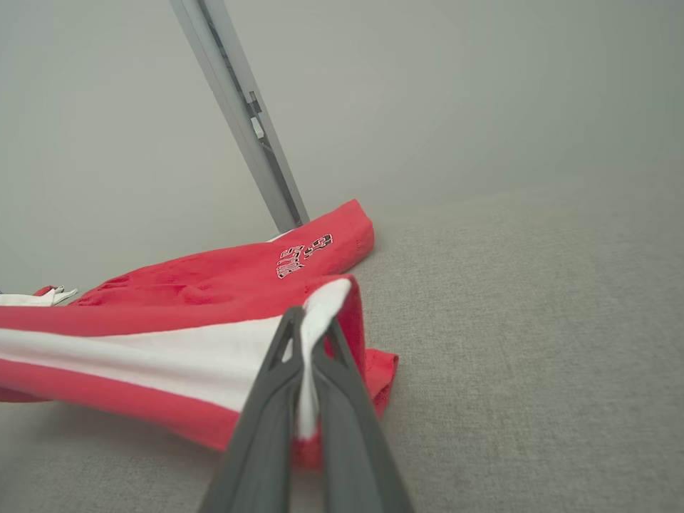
closer to camera: the spot at [412, 30] or the spot at [74, 146]?
=> the spot at [412, 30]
closer to camera: the spot at [561, 378] or the spot at [167, 246]?
=> the spot at [561, 378]
closer to camera: the spot at [30, 273] or the spot at [51, 78]?
=> the spot at [51, 78]
What's the camera depth reading for the spot at [125, 21]?
=> 50.2 cm
How far off is the spot at [30, 273] from the spot at [125, 21]?
=> 73.2 cm
